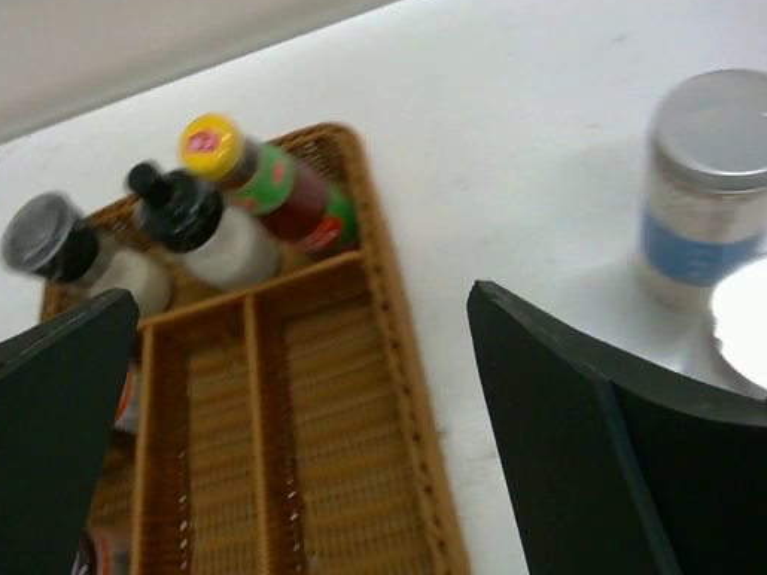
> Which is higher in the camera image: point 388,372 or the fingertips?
In the camera image, the fingertips appear higher than point 388,372.
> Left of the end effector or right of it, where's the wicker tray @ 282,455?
That's left.
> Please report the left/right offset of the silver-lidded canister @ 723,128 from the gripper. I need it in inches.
Something like 7.0 inches right.
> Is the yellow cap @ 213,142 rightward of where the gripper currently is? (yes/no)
no
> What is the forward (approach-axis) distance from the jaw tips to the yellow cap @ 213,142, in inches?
About 5.6 inches along the axis.
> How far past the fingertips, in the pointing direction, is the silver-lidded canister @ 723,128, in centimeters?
10.8 centimeters from the fingertips.
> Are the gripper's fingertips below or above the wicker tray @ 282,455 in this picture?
In the picture, the gripper's fingertips are above the wicker tray @ 282,455.
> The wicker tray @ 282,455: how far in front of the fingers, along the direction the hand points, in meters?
Still 0.045 meters.
